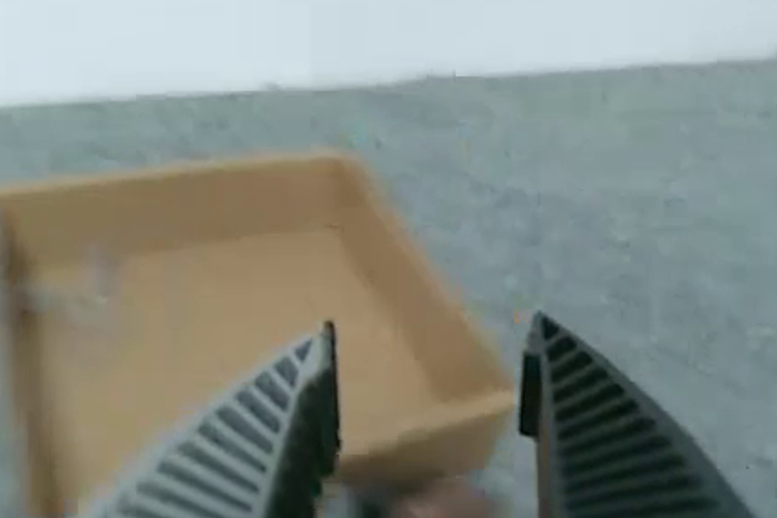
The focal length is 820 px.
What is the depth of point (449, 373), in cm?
31.0
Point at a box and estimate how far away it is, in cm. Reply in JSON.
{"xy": [149, 284], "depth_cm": 33.0}
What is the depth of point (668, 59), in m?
0.633
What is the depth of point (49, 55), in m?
0.424
